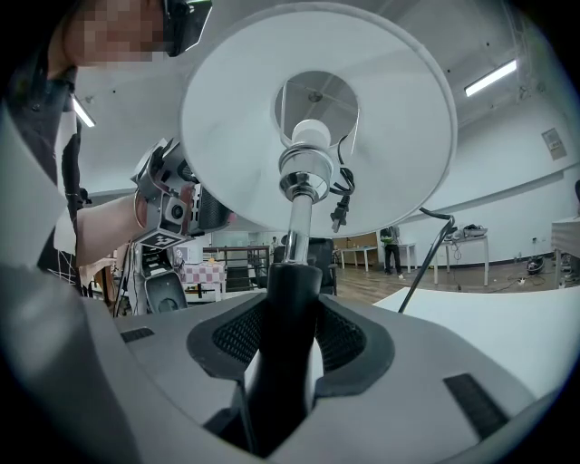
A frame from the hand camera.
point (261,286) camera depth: 219 cm
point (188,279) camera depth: 130 cm
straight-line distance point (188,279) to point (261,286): 118 cm
